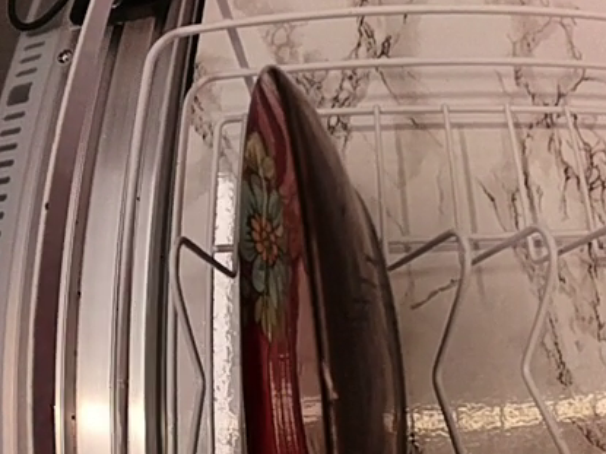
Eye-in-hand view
the surface at (146, 279) distance from viewpoint (cm): 23
the surface at (532, 162) camera depth (cm): 22
the surface at (532, 162) to the surface at (494, 35) straight line (cm): 8
the surface at (400, 191) depth value (cm): 23
spatial distance the surface at (146, 279) to the surface at (400, 191) (cm): 13
